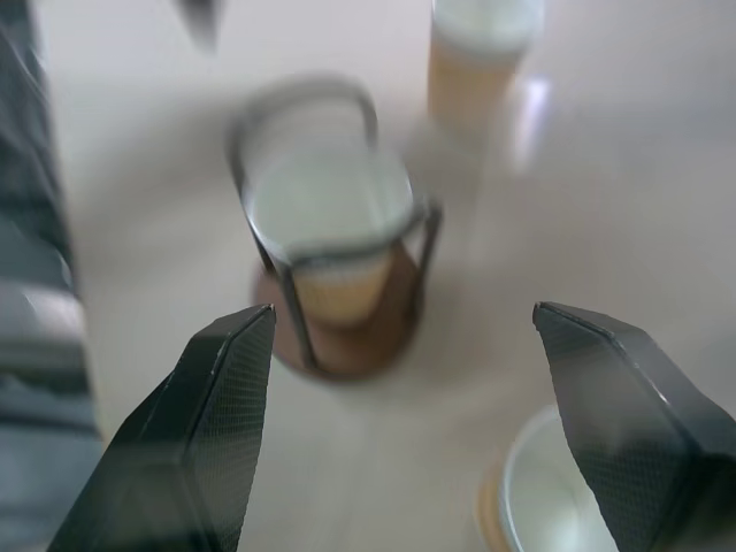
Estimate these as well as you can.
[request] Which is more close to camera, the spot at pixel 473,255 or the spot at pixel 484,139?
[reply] The spot at pixel 473,255
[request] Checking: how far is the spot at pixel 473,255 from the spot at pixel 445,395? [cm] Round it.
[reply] ~9 centimetres
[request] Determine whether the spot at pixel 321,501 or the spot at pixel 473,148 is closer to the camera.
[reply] The spot at pixel 321,501
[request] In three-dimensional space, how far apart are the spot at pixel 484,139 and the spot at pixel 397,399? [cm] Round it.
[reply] ~21 centimetres
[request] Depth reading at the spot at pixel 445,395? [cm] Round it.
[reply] ~26 centimetres
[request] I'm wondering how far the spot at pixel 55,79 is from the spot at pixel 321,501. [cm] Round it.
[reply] ~37 centimetres
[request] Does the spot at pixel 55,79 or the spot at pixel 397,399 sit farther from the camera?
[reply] The spot at pixel 55,79
